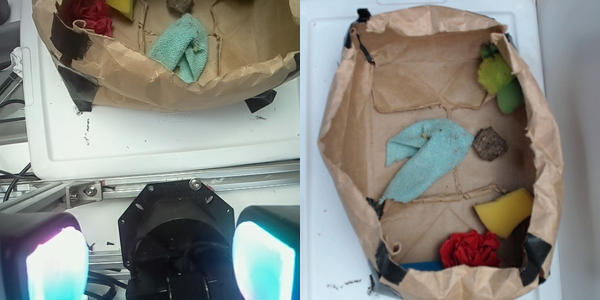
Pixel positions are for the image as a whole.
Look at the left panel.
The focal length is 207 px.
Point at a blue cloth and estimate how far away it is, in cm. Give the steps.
Pixel: (184, 47)
Endpoints: (164, 31), (206, 61)
Size in the image = sqrt((206 - 164)^2 + (61 - 31)^2) = 52 px
Real size ≈ 6.8 cm
Depth = focal length * real size / size in the image = 207 * 6.8 / 52 = 27.1 cm
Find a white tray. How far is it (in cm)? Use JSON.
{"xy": [168, 138], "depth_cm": 28.9}
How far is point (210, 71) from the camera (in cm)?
28.4
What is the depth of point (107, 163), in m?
0.29
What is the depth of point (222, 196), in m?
0.29
